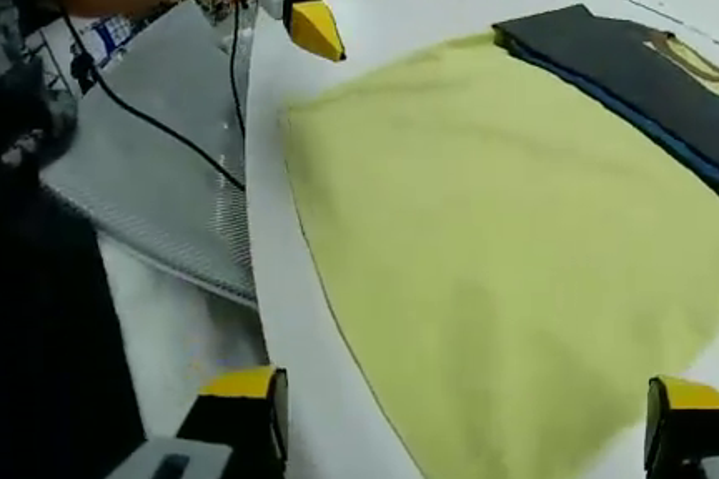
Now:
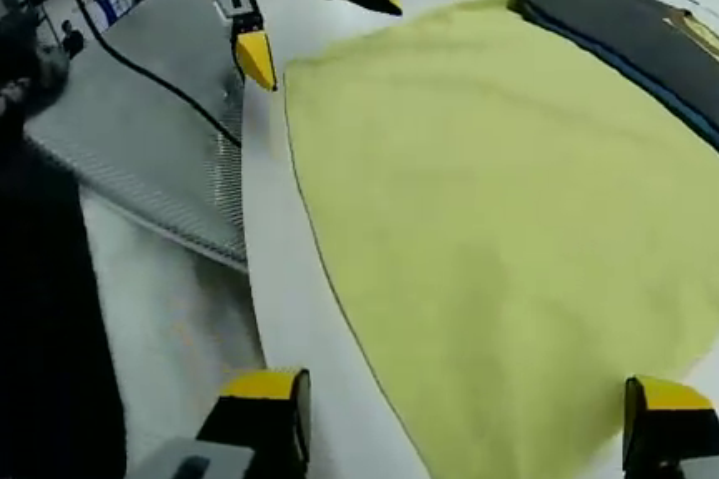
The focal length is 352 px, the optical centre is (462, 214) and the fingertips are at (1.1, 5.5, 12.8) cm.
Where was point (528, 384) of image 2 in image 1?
[520, 405]
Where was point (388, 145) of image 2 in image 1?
[384, 184]
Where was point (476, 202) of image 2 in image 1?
[467, 238]
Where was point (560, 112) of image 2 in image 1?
[543, 149]
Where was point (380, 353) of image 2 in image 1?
[381, 378]
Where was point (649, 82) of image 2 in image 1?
[631, 111]
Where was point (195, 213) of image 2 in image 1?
[206, 255]
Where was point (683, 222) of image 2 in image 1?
[662, 249]
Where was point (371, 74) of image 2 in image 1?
[366, 114]
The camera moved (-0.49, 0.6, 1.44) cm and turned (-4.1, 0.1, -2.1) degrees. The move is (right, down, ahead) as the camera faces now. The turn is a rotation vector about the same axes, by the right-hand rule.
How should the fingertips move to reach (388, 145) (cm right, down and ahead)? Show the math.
In image 1: (384, 184)
Lens distortion: too large to triangulate
Depth ~ 20.5 cm
Right of the camera ~ -4.4 cm
Down from the camera ~ -4.2 cm
Offset = (right, down, depth) - fingertips = (-4.4, -4.2, 20.5) - (1.1, 5.5, 12.8) = (-5.5, -9.7, 7.7) cm
Would closing now pinch that exact spot? no
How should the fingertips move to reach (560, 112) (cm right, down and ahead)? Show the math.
In image 1: (543, 149)
Lens distortion: too large to triangulate
Depth ~ 20.6 cm
Right of the camera ~ 6.0 cm
Down from the camera ~ -6.4 cm
Offset = (right, down, depth) - fingertips = (6.0, -6.4, 20.6) - (1.1, 5.5, 12.8) = (4.9, -11.9, 7.8) cm
Would closing now pinch that exact spot? no
